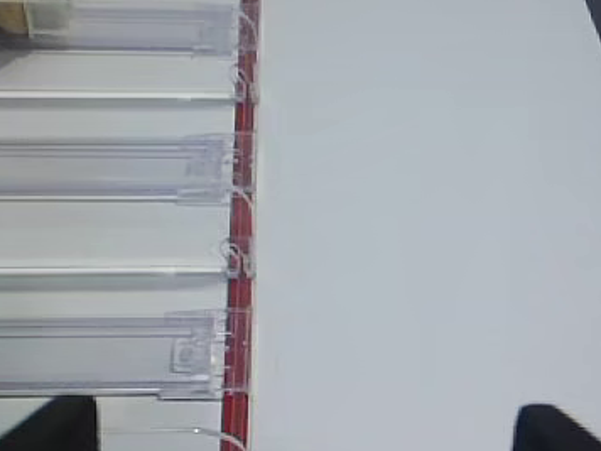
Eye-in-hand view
<question>Measure the straight-line distance from the red strip located at (235, 401) to the point at (43, 369). Roughly is fine.</question>
<answer>about 7 cm</answer>
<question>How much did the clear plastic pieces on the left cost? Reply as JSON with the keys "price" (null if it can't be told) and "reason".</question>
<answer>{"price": null, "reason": "The photo doesn't show what they cost."}</answer>
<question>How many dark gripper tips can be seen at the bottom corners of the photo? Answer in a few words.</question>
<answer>Two dark tips</answer>
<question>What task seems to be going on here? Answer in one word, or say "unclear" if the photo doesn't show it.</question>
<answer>Unclear</answer>
